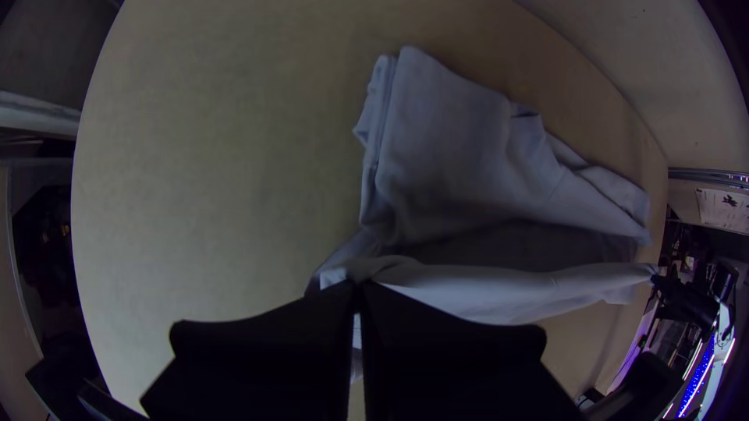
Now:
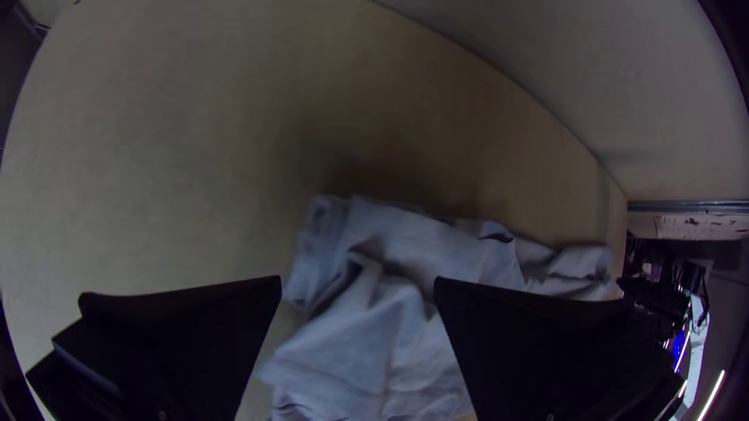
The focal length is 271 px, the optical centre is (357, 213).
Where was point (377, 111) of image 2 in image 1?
[423, 18]
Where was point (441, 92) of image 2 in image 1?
[472, 12]
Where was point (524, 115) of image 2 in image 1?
[549, 43]
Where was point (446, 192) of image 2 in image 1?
[481, 79]
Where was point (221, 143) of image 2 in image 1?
[312, 28]
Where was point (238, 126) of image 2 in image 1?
[324, 19]
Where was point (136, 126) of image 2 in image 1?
[244, 19]
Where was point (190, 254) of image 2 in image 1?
[283, 96]
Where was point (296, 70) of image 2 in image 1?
out of view
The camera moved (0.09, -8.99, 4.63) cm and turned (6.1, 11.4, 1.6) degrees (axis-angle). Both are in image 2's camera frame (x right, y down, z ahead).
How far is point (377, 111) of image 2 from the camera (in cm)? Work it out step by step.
Match in image 1: (423, 18)
Lens distortion: too large to triangulate
Estimated depth ≈ 17.5 cm
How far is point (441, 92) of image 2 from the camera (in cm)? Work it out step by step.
Match in image 1: (472, 12)
Lens distortion: too large to triangulate
Estimated depth ≈ 19.9 cm
